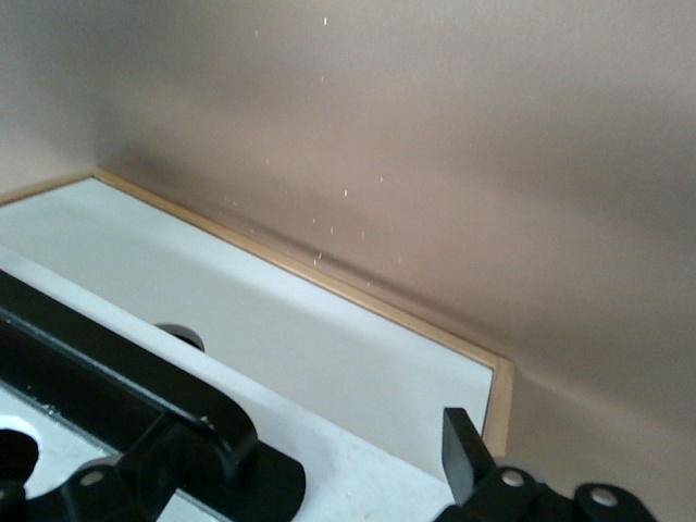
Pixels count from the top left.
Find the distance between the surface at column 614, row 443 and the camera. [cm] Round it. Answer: 26 centimeters
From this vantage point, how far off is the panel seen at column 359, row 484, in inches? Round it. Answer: 6 inches
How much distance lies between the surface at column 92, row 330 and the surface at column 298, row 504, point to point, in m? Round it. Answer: 0.10 meters
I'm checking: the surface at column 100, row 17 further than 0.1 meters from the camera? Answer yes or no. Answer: yes
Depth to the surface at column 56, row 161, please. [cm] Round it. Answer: 35 centimeters
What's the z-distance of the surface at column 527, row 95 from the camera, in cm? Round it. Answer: 19 centimeters
